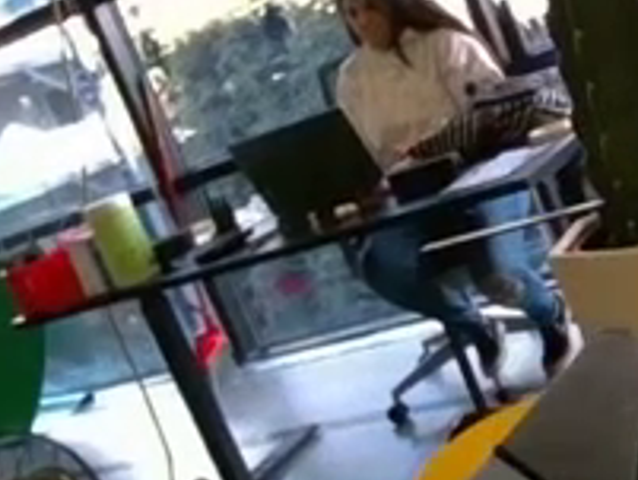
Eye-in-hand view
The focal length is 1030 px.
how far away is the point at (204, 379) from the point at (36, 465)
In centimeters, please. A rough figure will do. 48 cm
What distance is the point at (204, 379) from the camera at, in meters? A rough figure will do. 3.00 m
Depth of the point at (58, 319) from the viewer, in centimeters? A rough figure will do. 263 cm
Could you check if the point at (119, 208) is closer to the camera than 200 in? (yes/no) yes
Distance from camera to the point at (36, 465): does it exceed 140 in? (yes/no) no
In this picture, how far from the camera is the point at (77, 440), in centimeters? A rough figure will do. 380 cm
